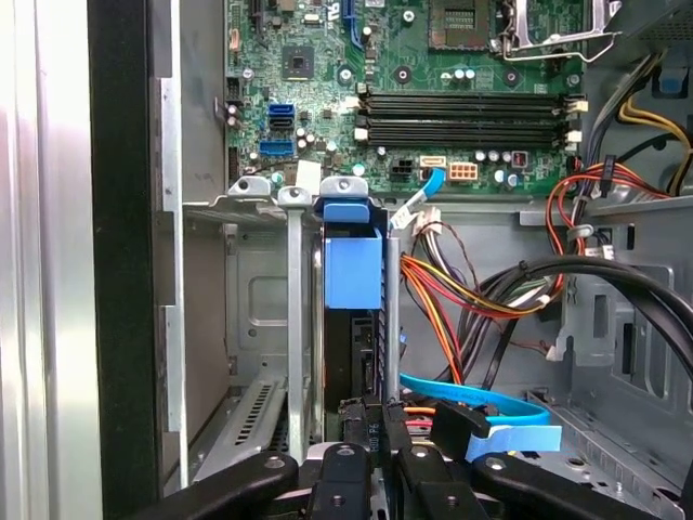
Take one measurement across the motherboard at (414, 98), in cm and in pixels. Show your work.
Real span ≈ 23.5 cm
Edges: (226, 98), (579, 98)
Apparent span = 579 - 226 = 353 px
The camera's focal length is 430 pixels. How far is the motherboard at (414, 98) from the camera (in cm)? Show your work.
Distance from the camera = focal length · real span / apparent span = 430 · 23.5 / 353 = 28.6 cm
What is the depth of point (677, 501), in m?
0.193
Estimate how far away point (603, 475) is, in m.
0.211
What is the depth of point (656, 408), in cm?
22.7
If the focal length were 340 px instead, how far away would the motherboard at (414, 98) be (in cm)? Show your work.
Distance from the camera = focal length · real span / apparent span = 340 · 23.5 / 353 = 22.6 cm
